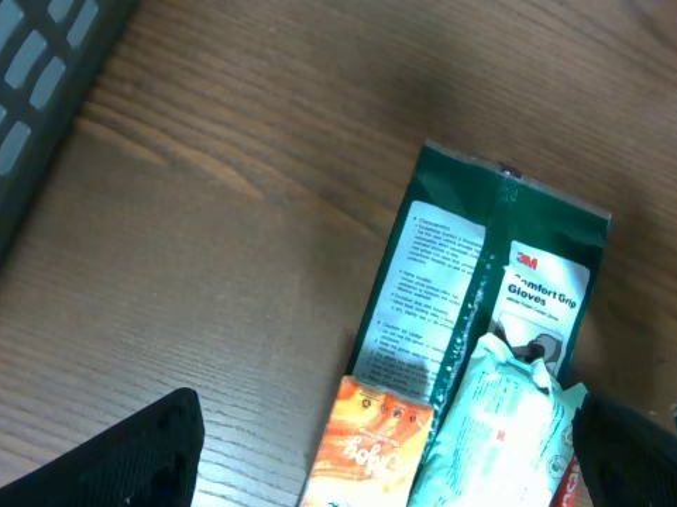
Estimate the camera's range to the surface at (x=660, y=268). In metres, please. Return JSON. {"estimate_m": 0.299}
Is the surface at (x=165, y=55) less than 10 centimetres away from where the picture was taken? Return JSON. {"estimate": false}
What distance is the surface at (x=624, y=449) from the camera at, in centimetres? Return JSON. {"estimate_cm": 7.2}
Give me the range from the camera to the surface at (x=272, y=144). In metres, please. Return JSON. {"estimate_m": 0.290}
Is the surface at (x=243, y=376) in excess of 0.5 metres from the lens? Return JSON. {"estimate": false}
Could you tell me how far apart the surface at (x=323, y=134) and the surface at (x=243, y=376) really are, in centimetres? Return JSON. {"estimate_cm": 15.5}
